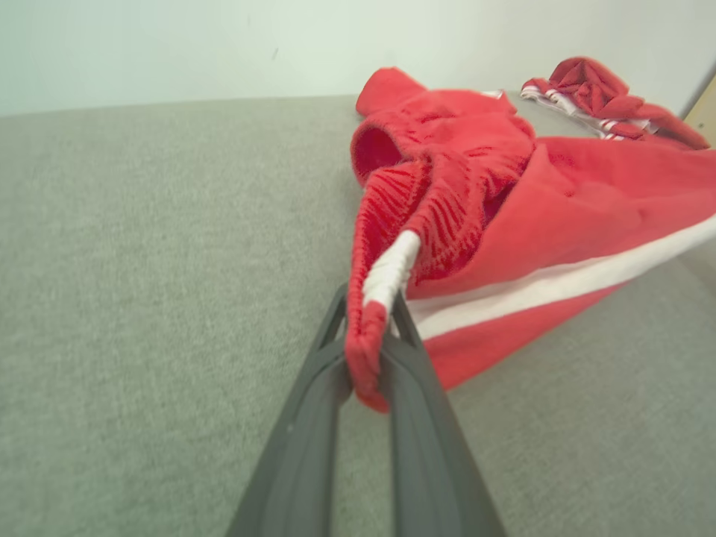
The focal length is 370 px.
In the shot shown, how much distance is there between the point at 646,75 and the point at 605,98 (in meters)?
0.717

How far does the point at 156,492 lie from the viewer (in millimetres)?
116

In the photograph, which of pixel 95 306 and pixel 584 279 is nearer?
pixel 95 306

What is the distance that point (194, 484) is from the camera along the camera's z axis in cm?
11.9

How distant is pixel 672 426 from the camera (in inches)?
6.68

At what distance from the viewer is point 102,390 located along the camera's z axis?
13.1cm

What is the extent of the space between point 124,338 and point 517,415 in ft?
0.541

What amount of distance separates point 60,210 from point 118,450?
13.4 cm

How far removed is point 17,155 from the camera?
21.7 cm

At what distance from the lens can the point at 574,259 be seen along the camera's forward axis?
17.8 centimetres

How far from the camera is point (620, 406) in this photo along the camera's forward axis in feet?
0.557

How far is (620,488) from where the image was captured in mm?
147

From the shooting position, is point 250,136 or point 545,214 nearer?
point 545,214

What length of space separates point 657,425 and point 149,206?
27.8cm

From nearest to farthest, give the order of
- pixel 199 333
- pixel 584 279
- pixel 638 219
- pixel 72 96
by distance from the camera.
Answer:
pixel 199 333 → pixel 584 279 → pixel 638 219 → pixel 72 96

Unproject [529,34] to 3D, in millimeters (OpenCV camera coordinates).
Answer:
(313, -427, 642)

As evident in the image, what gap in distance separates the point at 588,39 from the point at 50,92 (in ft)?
3.034

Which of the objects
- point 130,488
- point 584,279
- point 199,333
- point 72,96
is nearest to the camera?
point 130,488

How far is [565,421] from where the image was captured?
0.524ft

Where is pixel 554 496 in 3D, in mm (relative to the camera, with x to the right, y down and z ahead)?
(77, 89, 141)

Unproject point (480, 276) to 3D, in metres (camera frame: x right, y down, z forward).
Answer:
(0.049, 0.003, 0.145)

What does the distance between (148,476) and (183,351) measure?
0.044m

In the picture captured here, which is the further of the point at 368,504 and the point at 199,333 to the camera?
the point at 199,333
